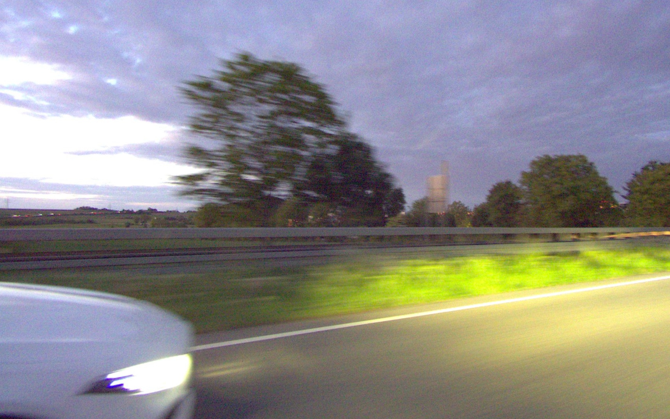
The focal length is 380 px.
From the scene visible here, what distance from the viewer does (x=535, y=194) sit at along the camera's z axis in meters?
48.7

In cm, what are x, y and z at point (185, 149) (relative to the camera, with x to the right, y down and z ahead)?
(-779, -296, 2020)

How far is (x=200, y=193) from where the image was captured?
19.9 metres

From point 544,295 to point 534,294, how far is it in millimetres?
187

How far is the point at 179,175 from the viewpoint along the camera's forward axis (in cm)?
2125

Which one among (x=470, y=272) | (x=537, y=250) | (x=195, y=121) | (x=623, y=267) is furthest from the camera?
(x=195, y=121)

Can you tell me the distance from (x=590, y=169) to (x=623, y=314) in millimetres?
50861

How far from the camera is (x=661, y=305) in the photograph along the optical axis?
21.6 ft

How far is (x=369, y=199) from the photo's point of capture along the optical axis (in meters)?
25.5

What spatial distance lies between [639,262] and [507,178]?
47.8 metres

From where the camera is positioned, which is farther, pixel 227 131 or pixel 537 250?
pixel 227 131

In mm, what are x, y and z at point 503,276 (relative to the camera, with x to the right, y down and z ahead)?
(3799, 1454, 8600)

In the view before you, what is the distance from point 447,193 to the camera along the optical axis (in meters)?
26.7

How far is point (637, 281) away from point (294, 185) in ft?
53.4

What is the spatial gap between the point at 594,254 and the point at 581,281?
4398mm

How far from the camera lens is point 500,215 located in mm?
53976

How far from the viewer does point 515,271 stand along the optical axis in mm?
9336

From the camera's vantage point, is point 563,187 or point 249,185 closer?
point 249,185

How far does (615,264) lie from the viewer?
432 inches

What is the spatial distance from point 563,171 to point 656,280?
43224mm

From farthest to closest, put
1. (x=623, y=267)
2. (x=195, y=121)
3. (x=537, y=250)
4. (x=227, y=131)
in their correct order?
(x=227, y=131), (x=195, y=121), (x=537, y=250), (x=623, y=267)

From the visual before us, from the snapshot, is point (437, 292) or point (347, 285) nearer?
point (437, 292)

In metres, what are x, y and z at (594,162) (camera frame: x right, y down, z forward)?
(32.87, -5.78, 48.19)
